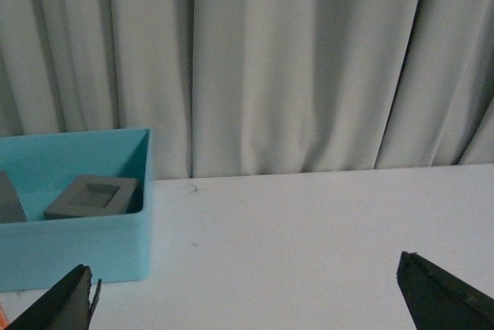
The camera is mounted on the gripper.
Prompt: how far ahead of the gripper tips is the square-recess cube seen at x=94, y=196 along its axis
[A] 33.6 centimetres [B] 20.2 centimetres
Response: A

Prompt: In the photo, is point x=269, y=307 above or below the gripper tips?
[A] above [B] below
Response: B

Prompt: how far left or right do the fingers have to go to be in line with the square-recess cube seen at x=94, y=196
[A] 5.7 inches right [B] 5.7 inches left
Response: B

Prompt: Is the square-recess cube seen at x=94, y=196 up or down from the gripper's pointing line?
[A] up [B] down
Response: B

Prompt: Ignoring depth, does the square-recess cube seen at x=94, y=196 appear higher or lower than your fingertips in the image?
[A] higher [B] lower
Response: A

